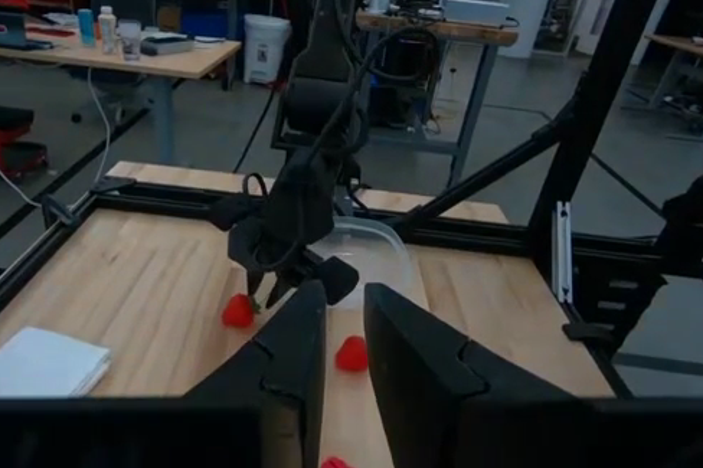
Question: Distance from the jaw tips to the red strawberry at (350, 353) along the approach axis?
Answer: 345 millimeters

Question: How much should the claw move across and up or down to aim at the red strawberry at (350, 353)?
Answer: Right 43 millimeters / down 256 millimeters

